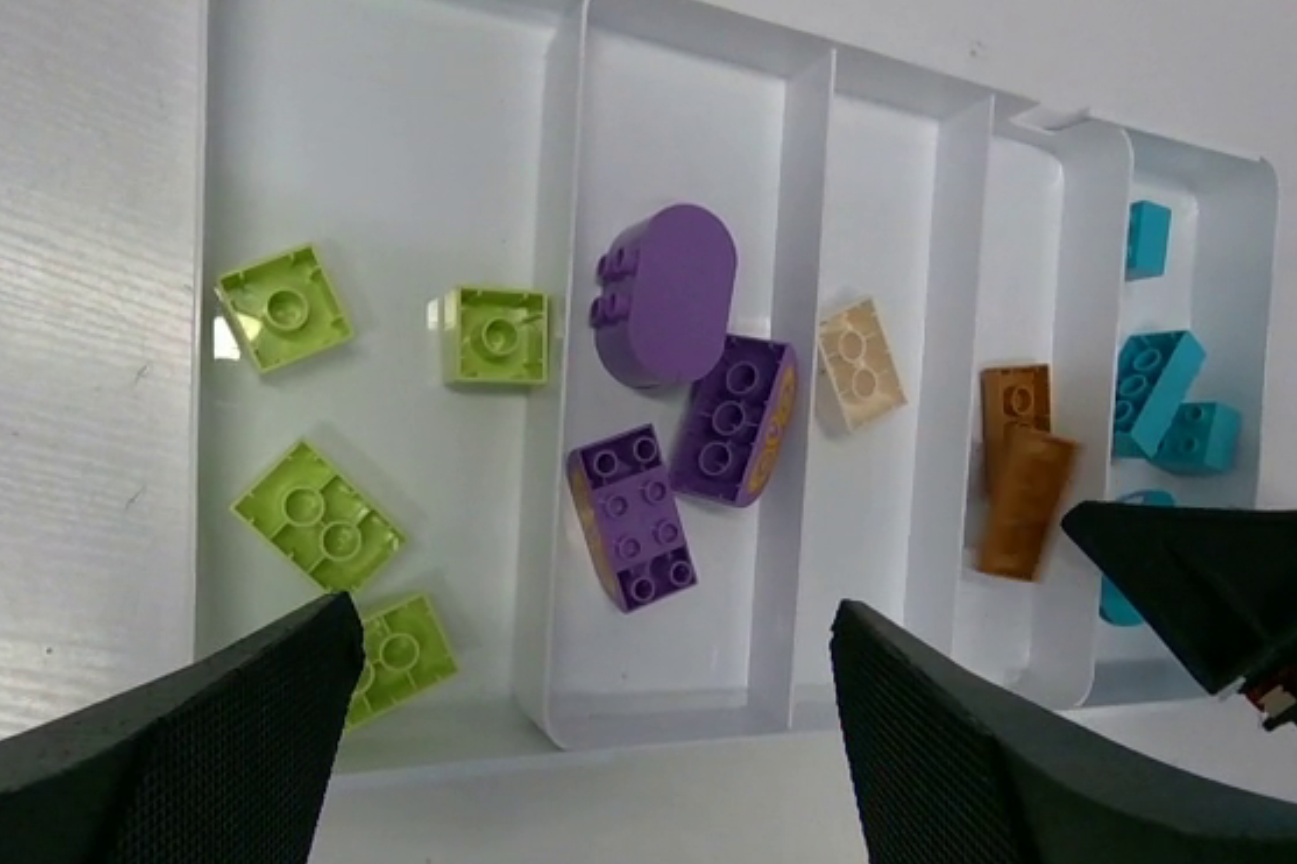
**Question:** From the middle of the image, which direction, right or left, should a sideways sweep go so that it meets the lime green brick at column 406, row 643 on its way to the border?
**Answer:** Left

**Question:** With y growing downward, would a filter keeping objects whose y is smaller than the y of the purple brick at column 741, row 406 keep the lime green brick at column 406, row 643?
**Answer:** No

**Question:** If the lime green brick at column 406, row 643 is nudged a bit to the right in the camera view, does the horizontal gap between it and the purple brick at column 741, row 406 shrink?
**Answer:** Yes

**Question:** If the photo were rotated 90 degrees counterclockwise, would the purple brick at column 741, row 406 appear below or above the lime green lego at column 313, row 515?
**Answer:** Above

